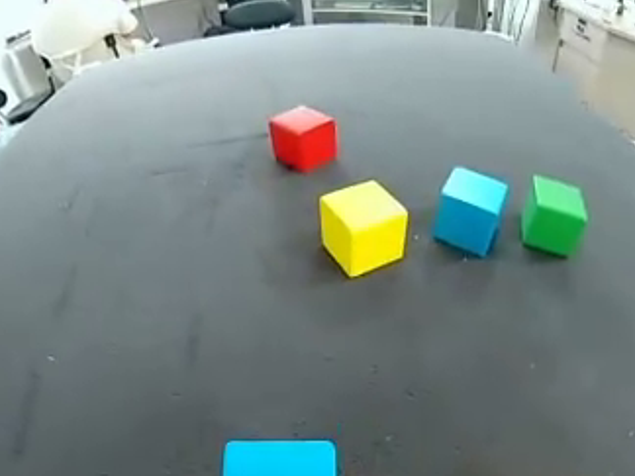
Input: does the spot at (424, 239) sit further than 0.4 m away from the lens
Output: nope
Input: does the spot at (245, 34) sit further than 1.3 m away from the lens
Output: nope
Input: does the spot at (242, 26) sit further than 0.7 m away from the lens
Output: yep
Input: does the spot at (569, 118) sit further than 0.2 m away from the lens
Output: yep
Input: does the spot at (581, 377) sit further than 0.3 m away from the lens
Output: nope
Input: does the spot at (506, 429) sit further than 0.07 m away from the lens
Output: yep
